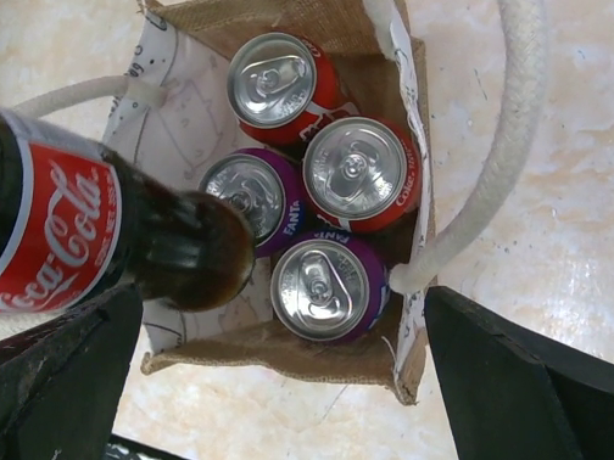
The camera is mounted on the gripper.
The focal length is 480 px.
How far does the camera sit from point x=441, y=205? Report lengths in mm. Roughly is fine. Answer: 350mm.
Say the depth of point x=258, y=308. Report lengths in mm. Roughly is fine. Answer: 348mm.
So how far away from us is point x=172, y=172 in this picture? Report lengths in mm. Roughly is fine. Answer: 311mm.
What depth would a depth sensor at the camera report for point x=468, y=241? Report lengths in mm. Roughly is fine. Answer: 150mm.
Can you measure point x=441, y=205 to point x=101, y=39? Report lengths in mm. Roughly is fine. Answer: 346mm.
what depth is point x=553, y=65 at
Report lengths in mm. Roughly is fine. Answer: 331mm.
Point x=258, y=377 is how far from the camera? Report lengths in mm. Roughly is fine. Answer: 387mm.
